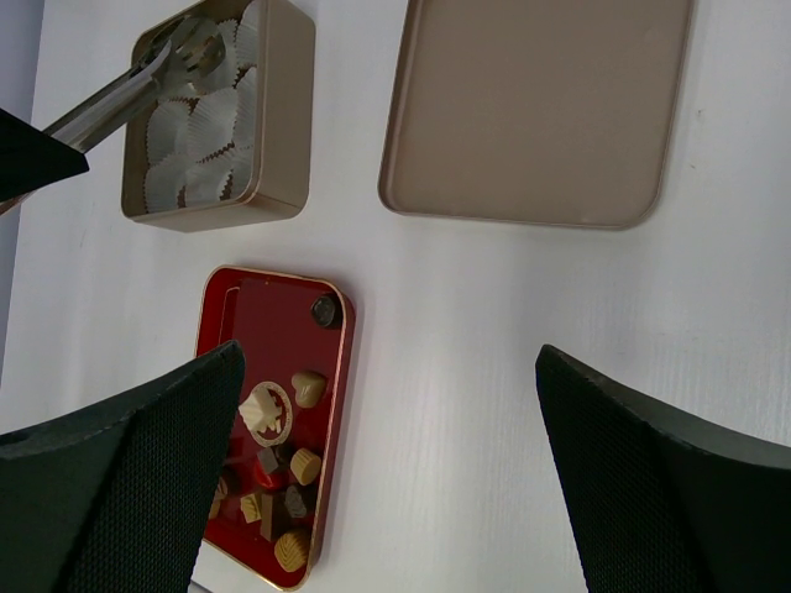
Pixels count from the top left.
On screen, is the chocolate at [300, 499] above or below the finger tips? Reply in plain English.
The chocolate at [300, 499] appears below the finger tips in the photo.
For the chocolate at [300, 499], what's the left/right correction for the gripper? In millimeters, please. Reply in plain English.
Approximately 70 mm to the left.
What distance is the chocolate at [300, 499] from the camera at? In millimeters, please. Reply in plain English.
That's 362 mm.
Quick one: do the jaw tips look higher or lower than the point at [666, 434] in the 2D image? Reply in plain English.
The jaw tips are higher in the 2D image.
